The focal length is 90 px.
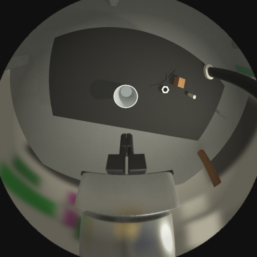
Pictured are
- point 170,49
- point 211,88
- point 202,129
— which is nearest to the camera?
point 170,49

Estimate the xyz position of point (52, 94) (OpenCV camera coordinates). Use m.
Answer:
(-0.436, -0.195, 0.327)

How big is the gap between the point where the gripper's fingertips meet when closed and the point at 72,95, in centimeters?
40.2

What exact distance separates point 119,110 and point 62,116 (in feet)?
1.199

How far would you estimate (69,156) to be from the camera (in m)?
2.065

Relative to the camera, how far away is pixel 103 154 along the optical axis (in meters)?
1.909

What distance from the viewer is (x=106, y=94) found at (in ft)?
1.170

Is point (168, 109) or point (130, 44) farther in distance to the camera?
point (168, 109)

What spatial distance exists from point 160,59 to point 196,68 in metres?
0.208

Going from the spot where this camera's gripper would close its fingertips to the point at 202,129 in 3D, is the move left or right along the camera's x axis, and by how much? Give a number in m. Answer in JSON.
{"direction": "right", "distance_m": 0.557}

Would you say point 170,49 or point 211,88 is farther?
point 211,88

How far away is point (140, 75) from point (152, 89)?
0.084 m

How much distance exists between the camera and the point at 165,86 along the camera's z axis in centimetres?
31.6

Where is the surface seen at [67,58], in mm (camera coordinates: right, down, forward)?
(-293, -337, 229)

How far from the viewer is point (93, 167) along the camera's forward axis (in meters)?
2.336

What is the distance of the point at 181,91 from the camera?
0.338m

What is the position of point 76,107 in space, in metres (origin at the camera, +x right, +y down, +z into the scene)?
(-0.277, -0.111, 0.385)

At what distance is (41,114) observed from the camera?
4.073 ft

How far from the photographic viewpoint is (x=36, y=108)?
1138mm

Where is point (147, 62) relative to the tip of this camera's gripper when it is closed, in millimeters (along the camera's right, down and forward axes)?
(80, -290, 145)

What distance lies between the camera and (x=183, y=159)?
2.176m

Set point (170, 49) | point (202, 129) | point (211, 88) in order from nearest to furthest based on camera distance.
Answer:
point (170, 49) → point (211, 88) → point (202, 129)

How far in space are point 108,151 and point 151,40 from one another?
6.383 feet

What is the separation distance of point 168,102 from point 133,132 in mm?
1180

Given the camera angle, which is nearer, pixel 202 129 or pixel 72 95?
pixel 72 95

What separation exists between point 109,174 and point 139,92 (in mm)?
356
